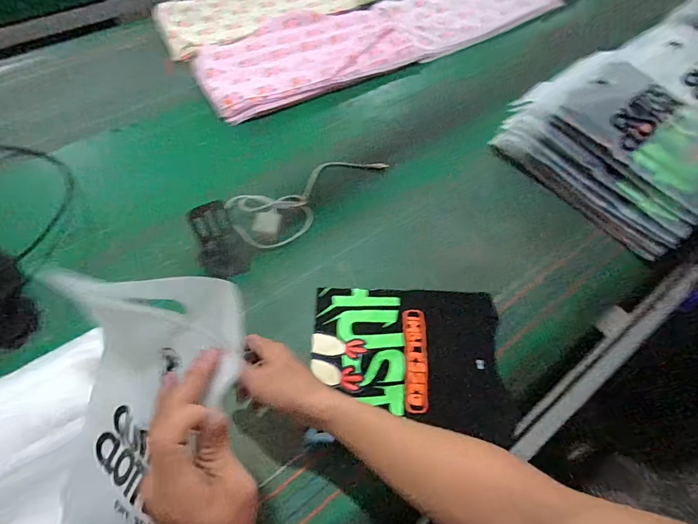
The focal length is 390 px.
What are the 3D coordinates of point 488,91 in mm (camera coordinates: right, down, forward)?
(282, -345, 793)

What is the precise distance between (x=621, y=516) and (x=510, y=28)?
3.484ft

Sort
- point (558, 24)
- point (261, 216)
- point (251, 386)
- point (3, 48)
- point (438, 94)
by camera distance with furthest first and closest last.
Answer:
point (3, 48) → point (558, 24) → point (438, 94) → point (261, 216) → point (251, 386)

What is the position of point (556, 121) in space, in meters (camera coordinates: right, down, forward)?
(0.363, -0.246, 0.686)

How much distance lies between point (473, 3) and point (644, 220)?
76.7 centimetres

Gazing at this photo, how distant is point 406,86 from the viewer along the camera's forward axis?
34.33 inches

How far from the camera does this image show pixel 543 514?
304mm

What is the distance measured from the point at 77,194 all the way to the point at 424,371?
0.676m

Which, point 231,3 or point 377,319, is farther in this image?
point 231,3

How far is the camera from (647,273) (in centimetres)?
65.7

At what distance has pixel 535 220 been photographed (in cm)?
75.4

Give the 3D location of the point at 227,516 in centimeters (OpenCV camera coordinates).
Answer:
(-7.9, 16.6, 25.7)

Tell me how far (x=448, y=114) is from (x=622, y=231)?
39.3cm

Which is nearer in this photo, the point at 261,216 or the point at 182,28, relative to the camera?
the point at 261,216

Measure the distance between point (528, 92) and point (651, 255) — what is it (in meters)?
0.363

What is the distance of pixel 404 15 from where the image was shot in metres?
0.979

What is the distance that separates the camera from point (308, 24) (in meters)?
0.963

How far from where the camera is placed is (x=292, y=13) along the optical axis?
0.971 m

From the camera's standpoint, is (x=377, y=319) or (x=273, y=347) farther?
(x=377, y=319)

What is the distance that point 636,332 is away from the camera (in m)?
0.597

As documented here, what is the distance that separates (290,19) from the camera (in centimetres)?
97.0

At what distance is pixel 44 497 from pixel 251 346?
271 mm

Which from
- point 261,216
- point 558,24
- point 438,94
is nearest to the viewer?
point 261,216
